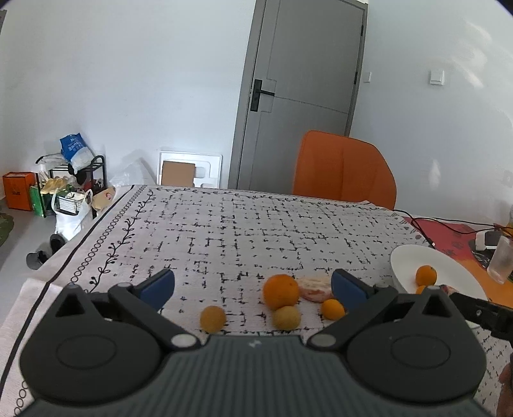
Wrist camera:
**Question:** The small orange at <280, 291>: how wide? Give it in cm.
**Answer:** 4 cm

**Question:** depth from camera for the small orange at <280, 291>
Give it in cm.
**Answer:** 23 cm

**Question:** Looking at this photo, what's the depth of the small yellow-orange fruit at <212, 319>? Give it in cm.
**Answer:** 21 cm

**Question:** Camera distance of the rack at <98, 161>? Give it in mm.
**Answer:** 1508 mm

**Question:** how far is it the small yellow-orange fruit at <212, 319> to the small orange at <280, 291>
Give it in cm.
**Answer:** 7 cm

